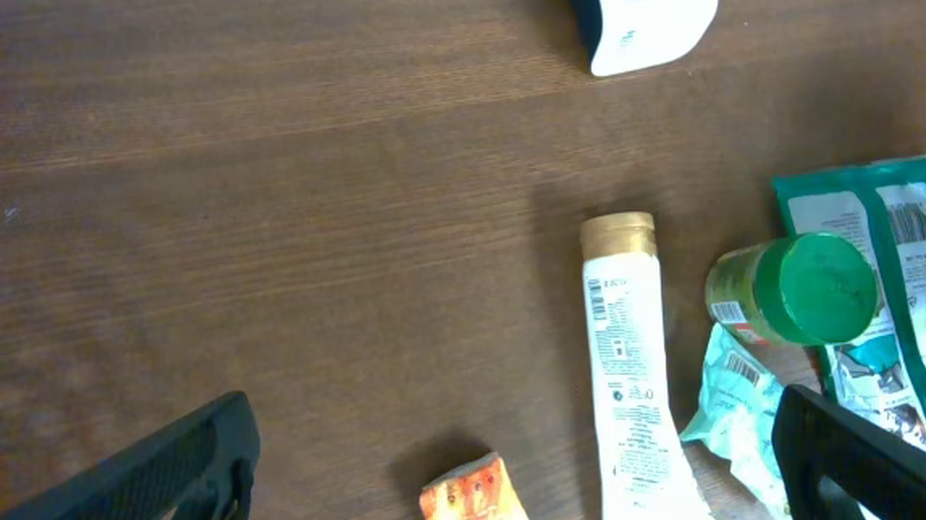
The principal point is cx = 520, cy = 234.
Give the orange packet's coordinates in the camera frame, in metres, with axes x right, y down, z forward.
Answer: (-0.026, 0.151, 0.299)
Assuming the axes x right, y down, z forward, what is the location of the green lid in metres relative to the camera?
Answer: (0.171, 0.027, 0.302)
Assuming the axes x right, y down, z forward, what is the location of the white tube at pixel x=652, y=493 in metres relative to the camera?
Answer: (0.079, 0.153, 0.307)
